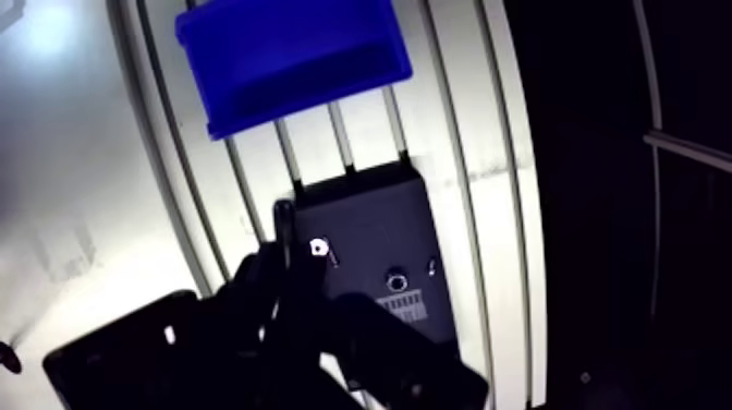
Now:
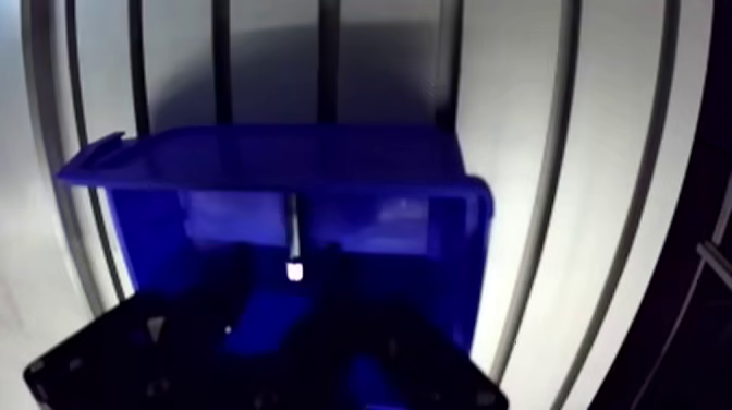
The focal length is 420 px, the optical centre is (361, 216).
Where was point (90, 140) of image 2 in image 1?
[160, 53]
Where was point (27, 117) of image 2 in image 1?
[111, 54]
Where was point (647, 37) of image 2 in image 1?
out of view
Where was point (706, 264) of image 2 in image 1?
[659, 148]
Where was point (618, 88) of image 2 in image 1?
out of view
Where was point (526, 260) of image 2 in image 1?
[429, 33]
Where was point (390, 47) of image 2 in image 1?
out of view
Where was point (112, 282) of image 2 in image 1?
[179, 157]
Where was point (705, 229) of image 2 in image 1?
[644, 120]
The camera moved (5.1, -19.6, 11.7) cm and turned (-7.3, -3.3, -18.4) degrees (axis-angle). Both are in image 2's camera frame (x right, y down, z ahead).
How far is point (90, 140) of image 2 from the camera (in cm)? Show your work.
Match in image 1: (160, 53)
Lens distortion: too large to triangulate
Depth ≈ 20.0 cm
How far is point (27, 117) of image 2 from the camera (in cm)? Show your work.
Match in image 1: (111, 54)
Lens distortion: too large to triangulate
Depth ≈ 18.8 cm
